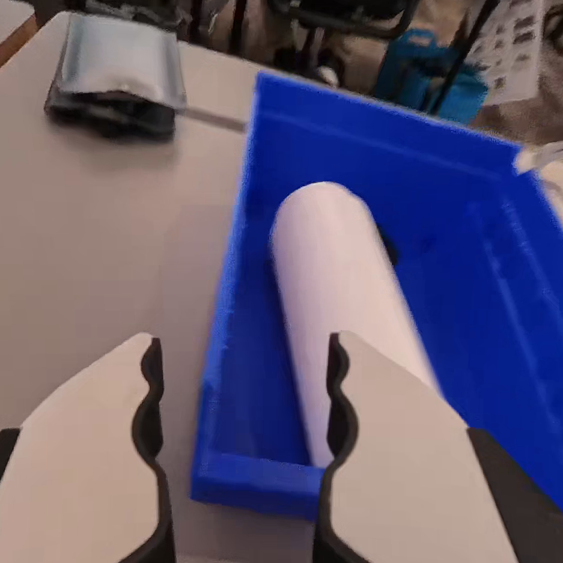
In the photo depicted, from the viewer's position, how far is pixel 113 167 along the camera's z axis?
430mm

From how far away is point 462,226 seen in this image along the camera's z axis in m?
0.44

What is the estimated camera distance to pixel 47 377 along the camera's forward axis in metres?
0.27

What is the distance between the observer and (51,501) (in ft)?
0.23

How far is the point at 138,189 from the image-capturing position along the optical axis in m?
0.42

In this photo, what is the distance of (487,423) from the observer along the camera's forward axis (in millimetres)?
322

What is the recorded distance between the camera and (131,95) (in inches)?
17.58
